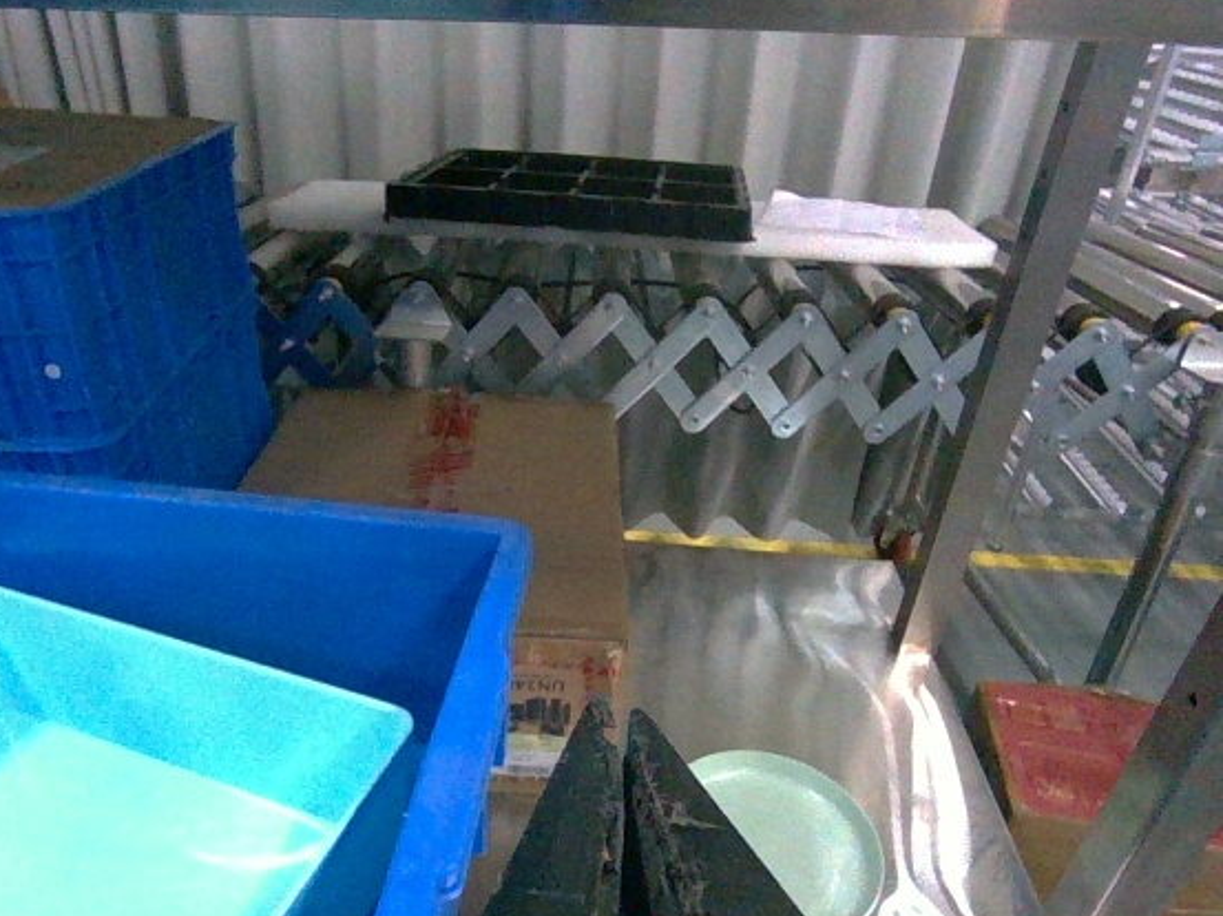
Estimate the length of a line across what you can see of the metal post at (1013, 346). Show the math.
Actual size ≈ 4.5 cm
Edges: (987, 338), (1037, 354)
Apparent size = √((1037 - 987)² + (354 - 338)²) = 52 px
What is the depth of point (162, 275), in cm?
71.3
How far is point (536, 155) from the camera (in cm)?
136.9
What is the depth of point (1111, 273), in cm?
117.8
